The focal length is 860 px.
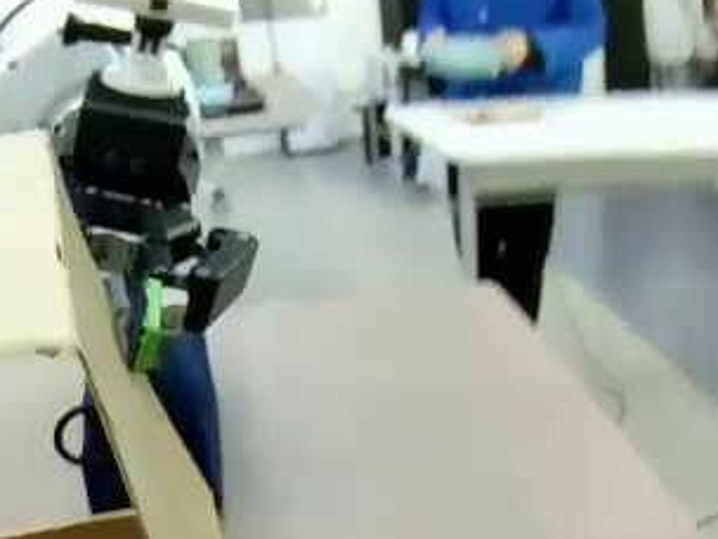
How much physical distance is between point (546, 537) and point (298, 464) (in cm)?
18.0

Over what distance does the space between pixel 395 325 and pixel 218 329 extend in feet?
0.555

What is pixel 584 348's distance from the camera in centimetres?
266.6

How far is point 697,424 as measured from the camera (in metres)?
2.181

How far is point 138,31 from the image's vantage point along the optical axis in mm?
403

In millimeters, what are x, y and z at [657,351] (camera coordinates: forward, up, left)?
(2631, -234, -957)

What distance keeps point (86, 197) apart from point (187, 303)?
0.284 ft

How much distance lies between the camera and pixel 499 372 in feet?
2.252

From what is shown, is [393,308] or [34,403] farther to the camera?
[393,308]

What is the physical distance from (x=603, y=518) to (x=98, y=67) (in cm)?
38.5

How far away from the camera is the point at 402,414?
627 mm

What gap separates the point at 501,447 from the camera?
57.8 cm

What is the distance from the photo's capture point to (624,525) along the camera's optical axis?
1.589ft

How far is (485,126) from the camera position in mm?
1717

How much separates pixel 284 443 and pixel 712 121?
59.42 inches

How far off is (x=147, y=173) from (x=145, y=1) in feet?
0.276

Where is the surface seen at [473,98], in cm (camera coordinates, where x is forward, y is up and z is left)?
(195.1, 39.4, -26.9)

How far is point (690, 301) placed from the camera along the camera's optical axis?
3.004m

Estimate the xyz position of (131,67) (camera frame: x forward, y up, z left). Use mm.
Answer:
(413, 103, 110)
